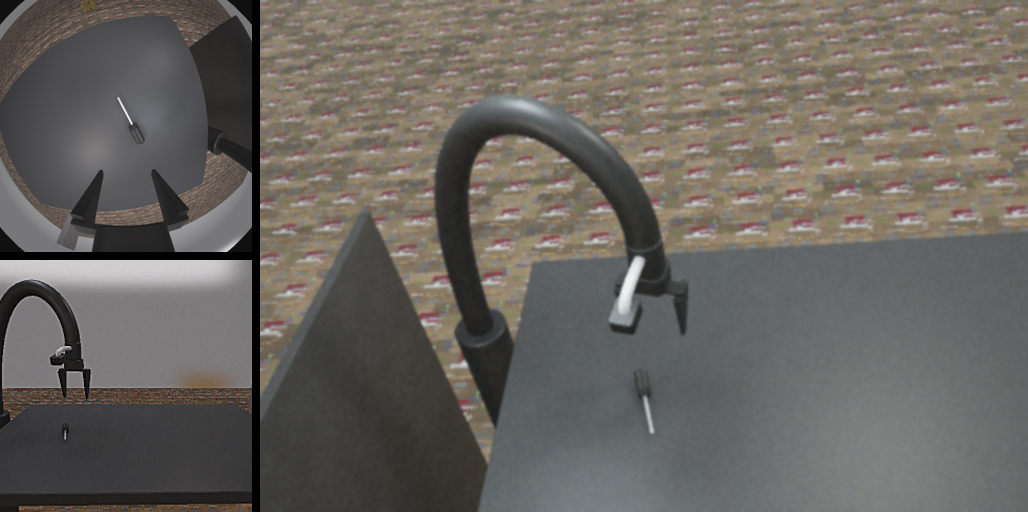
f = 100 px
what depth is the point at (124, 120) at
No need to be exact. The point at (124, 120) appears at a camera distance of 9 inches.
Check which of the point at (196, 190) and the screwdriver located at (134, 127) is farther from the camera. Between the point at (196, 190) and the screwdriver located at (134, 127), the one lying at greater depth is the point at (196, 190).
How far from the point at (114, 59) is the screwdriver located at (134, 127)? No need to be exact. The vector from the screwdriver located at (134, 127) to the point at (114, 59) has a length of 7 inches.
